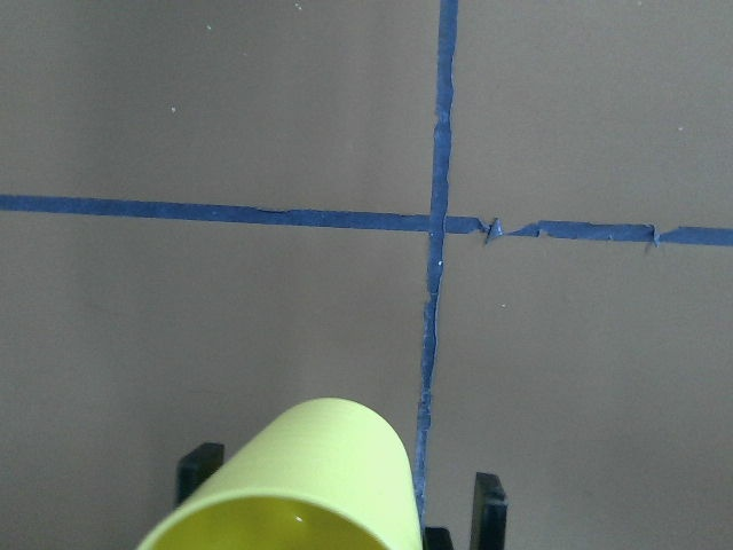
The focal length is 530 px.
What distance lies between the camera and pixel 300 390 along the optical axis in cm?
33.5

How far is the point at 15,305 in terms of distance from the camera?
13.30 inches

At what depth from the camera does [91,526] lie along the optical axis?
14.09 inches

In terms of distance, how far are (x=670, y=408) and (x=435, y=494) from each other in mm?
154

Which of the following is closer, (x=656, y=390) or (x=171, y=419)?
(x=656, y=390)

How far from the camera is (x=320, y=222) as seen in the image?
31.8cm

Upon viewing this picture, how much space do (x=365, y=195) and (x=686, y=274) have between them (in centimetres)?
19.4

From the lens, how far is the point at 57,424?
348mm

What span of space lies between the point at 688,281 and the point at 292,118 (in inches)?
9.89

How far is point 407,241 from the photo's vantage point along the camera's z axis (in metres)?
0.32

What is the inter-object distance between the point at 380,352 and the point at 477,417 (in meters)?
0.07

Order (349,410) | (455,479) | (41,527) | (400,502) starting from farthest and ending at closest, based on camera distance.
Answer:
(41,527) > (455,479) > (349,410) > (400,502)

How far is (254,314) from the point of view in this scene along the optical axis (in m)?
0.33

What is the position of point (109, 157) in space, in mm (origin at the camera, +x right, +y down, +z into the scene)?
(-157, -70, 320)

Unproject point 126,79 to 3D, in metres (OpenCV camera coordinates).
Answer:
(-0.143, -0.115, 0.313)

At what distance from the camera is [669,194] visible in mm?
304

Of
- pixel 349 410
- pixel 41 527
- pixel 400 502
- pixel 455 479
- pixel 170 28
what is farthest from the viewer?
pixel 41 527

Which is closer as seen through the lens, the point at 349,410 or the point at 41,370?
the point at 349,410

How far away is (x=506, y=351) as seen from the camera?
323 millimetres

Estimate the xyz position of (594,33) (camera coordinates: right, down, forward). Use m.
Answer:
(0.126, -0.133, 0.293)

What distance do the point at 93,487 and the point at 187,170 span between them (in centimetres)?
22.1

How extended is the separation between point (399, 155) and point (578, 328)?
149mm
